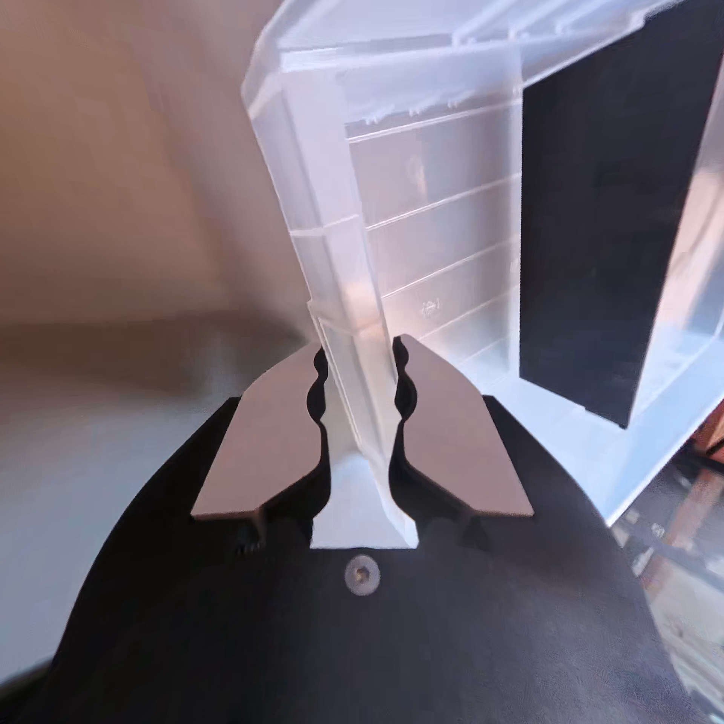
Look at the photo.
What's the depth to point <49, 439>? The depth is 11.0 cm.
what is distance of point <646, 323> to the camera Somewhere near 16.1 cm.
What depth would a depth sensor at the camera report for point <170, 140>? 10.1 cm or so.
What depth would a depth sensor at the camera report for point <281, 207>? 12.1 cm.
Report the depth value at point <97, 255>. About 10.1 cm from the camera.
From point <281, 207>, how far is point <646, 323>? My estimate is 19.2 cm.
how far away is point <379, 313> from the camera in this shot 11.5 cm or so.
